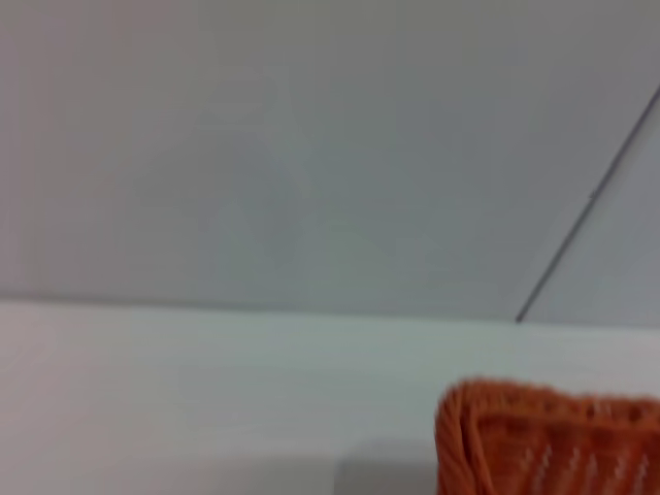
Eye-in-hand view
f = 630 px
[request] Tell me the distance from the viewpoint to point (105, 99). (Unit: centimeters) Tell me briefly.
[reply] Seen from the camera, point (105, 99) lies at a depth of 30.8 cm.
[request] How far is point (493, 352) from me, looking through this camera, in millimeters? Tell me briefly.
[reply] The estimated depth of point (493, 352) from the camera is 449 mm.
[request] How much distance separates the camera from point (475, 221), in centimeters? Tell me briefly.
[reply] Point (475, 221) has a depth from the camera of 39.6 cm.
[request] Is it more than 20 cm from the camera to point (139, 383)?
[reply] yes
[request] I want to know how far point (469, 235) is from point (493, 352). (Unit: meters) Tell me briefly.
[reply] The 3D distance between point (469, 235) and point (493, 352) comes to 0.097 m.
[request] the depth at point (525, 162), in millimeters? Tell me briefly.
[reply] From where the picture was taken, point (525, 162) is about 371 mm away.
